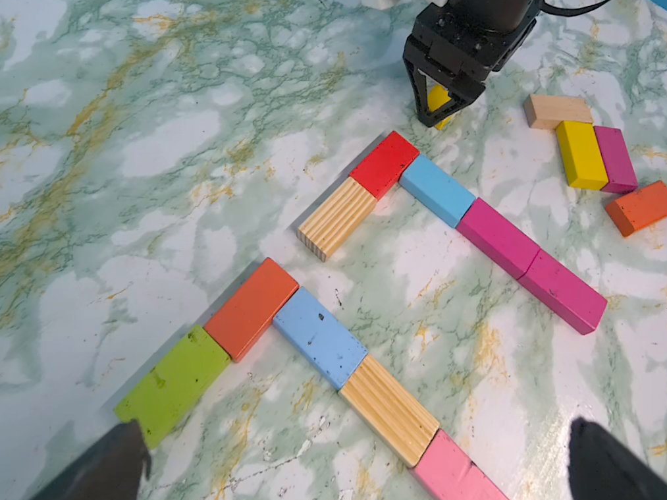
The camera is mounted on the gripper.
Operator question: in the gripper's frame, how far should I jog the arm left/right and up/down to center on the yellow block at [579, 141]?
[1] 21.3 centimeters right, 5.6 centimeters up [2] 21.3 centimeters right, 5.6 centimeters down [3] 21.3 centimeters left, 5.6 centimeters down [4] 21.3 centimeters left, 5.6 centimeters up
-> [2] 21.3 centimeters right, 5.6 centimeters down
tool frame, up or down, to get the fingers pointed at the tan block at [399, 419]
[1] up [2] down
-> [2] down
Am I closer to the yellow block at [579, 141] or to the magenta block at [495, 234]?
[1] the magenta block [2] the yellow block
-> [1] the magenta block
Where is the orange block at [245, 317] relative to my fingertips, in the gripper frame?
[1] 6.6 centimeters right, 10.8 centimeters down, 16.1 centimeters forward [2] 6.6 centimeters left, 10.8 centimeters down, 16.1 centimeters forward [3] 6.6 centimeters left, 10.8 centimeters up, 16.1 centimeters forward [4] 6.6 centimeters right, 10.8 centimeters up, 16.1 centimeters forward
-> [2] 6.6 centimeters left, 10.8 centimeters down, 16.1 centimeters forward
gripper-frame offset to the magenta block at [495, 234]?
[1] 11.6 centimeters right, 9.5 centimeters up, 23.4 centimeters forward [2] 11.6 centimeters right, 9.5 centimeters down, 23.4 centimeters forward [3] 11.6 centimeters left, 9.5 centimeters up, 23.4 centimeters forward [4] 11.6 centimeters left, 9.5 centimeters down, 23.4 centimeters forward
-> [2] 11.6 centimeters right, 9.5 centimeters down, 23.4 centimeters forward
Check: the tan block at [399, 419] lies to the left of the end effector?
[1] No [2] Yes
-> [1] No
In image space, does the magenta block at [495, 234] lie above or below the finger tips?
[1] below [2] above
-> [2] above
